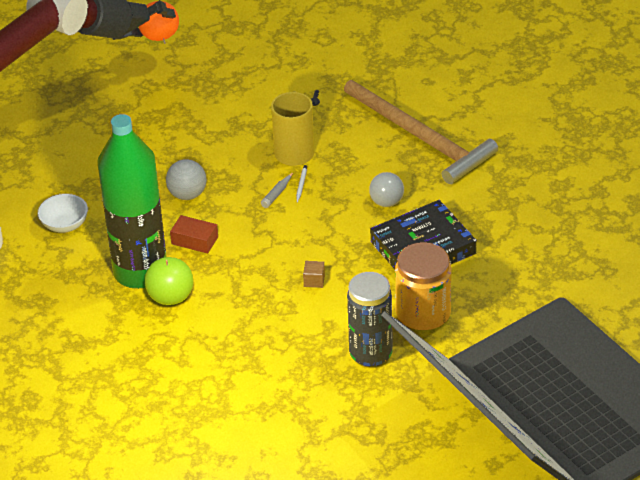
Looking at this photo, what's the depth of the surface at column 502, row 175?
roughly 3.45 meters

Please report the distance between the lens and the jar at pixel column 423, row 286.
roughly 3.13 meters

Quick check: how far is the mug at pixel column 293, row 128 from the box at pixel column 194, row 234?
roughly 0.26 meters

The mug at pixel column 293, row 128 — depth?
roughly 3.43 meters

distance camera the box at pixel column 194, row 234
roughly 3.33 meters

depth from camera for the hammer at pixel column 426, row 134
roughly 3.50 meters

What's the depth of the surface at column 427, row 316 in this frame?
roughly 3.17 meters

